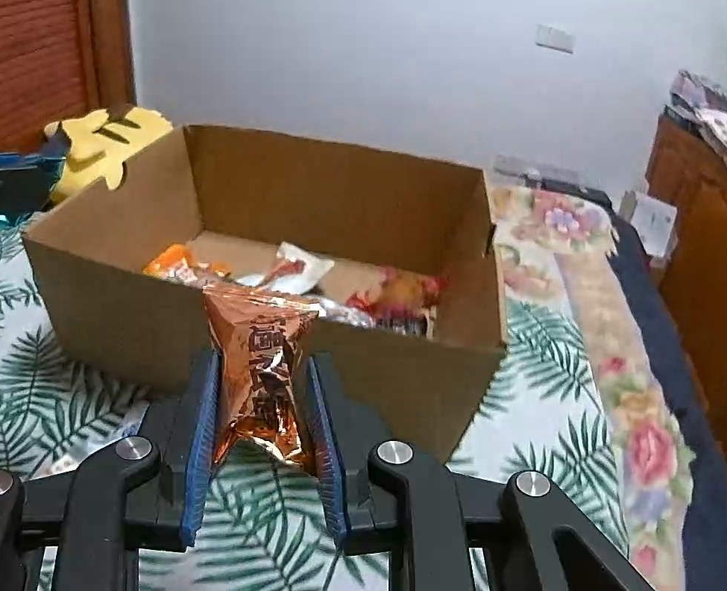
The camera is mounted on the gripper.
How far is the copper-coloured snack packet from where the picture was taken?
~118 millimeters
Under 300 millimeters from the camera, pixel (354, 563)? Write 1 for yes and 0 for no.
1
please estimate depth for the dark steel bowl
Not in view
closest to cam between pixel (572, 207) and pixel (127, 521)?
Pixel (127, 521)
